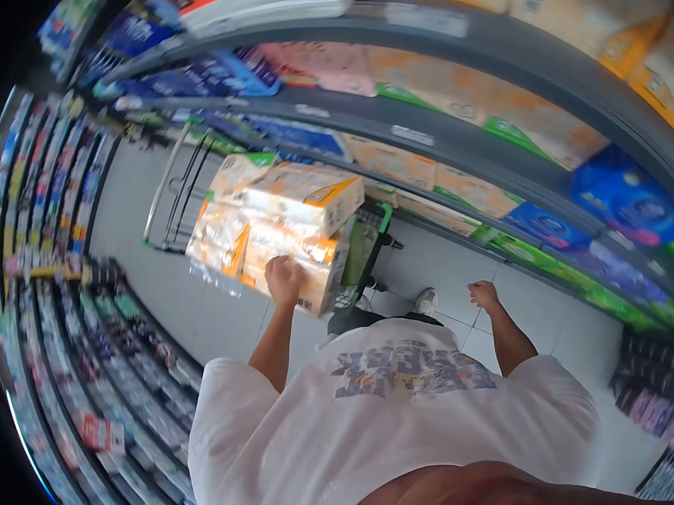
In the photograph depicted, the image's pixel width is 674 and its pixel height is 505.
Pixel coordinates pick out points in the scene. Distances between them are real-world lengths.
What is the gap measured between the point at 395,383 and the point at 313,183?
0.51 meters

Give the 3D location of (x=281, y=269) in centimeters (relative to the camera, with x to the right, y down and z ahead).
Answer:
(-13.1, 4.1, 60.4)

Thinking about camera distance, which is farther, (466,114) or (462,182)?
(462,182)

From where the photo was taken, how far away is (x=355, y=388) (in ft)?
0.83

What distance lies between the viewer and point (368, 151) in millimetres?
787

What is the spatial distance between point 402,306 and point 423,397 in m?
1.17

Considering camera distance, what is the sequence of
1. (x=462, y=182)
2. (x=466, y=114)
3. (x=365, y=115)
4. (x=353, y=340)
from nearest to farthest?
(x=353, y=340)
(x=466, y=114)
(x=365, y=115)
(x=462, y=182)

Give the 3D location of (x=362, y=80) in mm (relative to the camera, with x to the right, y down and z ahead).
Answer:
(50, -436, 550)

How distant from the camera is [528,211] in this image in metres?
0.62

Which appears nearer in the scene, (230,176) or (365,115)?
(365,115)

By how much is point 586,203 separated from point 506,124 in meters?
0.27

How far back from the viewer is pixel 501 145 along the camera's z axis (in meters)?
0.48

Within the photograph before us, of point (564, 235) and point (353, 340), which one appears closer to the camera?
point (353, 340)

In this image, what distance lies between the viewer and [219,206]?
786 millimetres

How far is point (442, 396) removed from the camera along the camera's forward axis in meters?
0.23

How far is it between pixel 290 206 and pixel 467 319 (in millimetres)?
1184

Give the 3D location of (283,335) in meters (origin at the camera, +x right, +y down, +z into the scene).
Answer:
(-0.111, 0.165, 0.499)

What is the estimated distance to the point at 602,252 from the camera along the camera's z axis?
1.456 ft

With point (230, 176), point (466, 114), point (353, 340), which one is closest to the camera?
point (353, 340)

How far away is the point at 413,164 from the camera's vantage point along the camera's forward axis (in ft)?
2.38

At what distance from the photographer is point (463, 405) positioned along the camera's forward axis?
0.665 feet

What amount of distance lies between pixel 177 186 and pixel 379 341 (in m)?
0.86

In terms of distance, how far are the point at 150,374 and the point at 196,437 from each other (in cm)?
183.3
